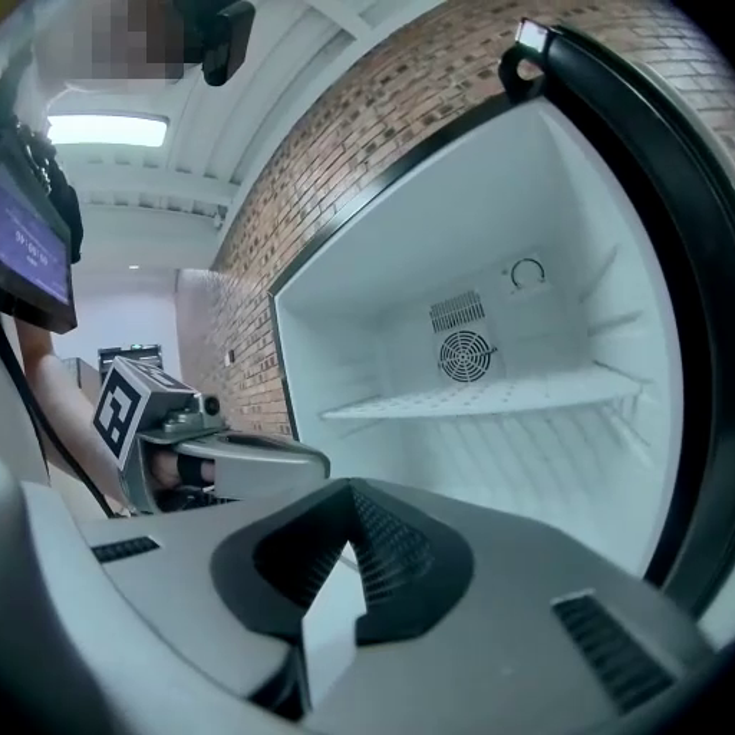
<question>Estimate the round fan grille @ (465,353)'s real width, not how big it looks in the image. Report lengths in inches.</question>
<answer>3.2</answer>
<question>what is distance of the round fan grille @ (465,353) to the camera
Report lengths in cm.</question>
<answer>31.6</answer>
